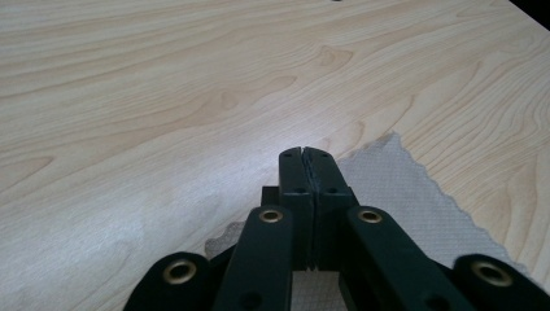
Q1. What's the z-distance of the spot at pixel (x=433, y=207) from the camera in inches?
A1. Around 7 inches

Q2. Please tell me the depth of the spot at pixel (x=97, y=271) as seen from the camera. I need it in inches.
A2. Around 5 inches

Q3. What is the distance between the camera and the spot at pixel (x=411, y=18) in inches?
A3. Around 12 inches

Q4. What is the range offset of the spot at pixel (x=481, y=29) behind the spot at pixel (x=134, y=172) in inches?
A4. Around 6 inches

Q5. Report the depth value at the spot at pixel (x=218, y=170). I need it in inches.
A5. Around 7 inches

